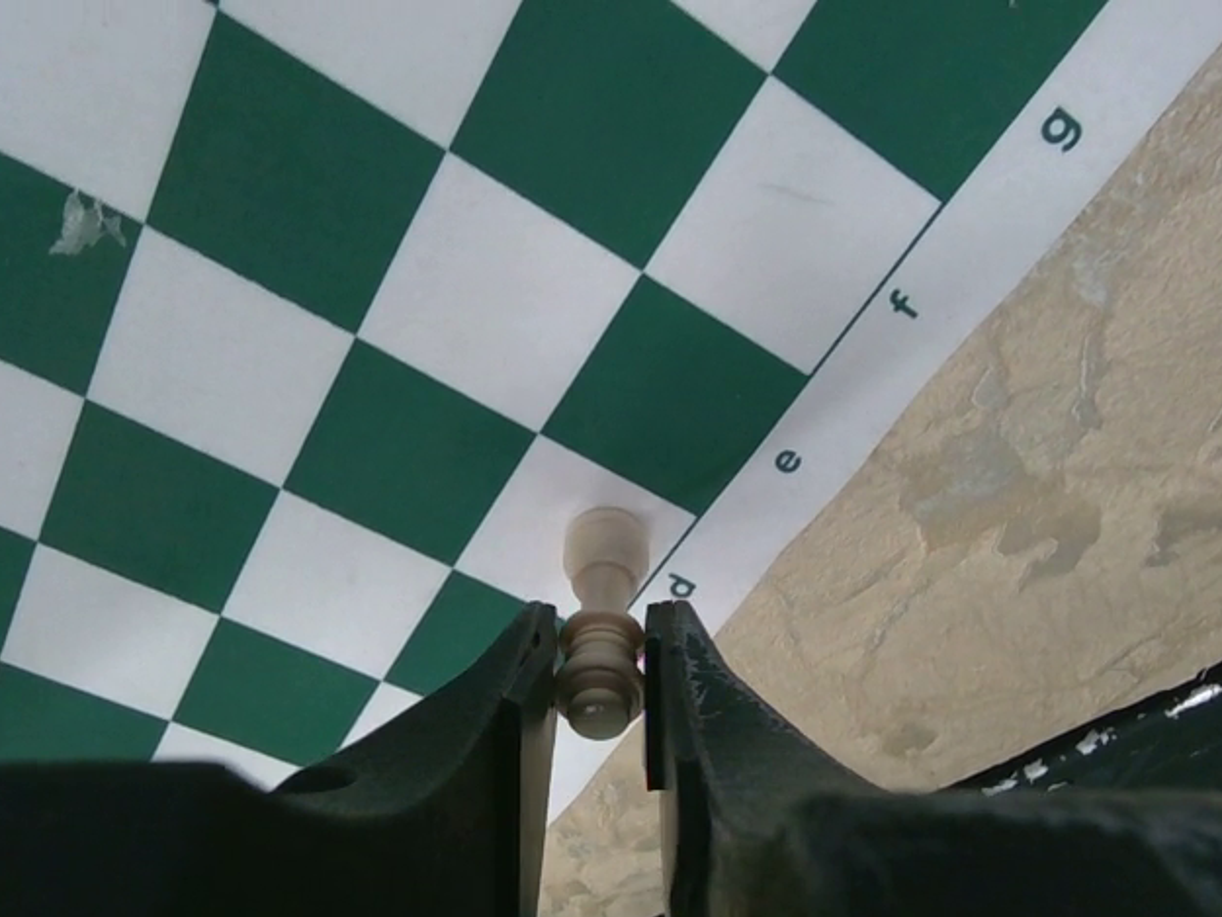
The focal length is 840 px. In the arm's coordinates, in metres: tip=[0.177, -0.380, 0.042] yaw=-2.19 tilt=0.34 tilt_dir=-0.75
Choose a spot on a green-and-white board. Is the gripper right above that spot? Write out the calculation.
Green-and-white board: at (321, 284)
Spot straight below the gripper: (615, 619)
Error right in the image ≈ -0.049 m
Error up in the image ≈ 0.053 m
Image right, in the arm's axes = (cos(yaw), sin(yaw)) = (cos(-2.19), sin(-2.19)) = (-0.580, -0.814)
Image up, in the arm's axes = (-sin(yaw), cos(yaw)) = (0.814, -0.580)
Move = error right * image right + error up * image up = -0.049 * (-0.580, -0.814) + 0.053 * (0.814, -0.580) = (0.072, 0.009) m
Target = tip + move = (0.177, -0.380) + (0.072, 0.009) = (0.249, -0.371) m
Length of the move = sqrt(0.072^2 + 0.009^2) = 0.073 m
Lined up (within 0.02 m)? 0.073 >= 0.02, so no
